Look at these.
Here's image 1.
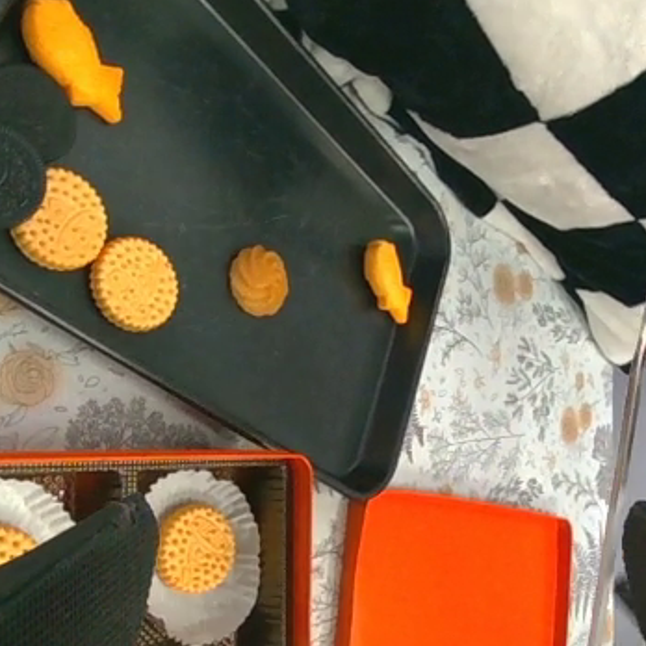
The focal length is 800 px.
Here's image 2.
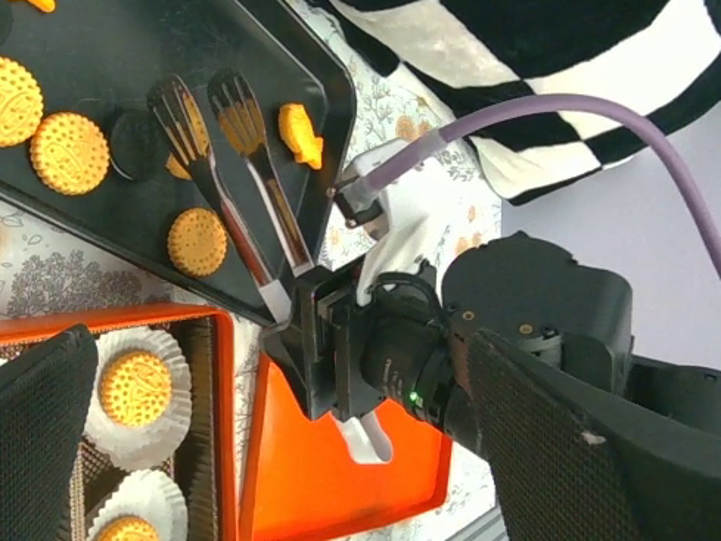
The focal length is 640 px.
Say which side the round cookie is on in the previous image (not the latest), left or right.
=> left
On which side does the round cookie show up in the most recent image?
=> left
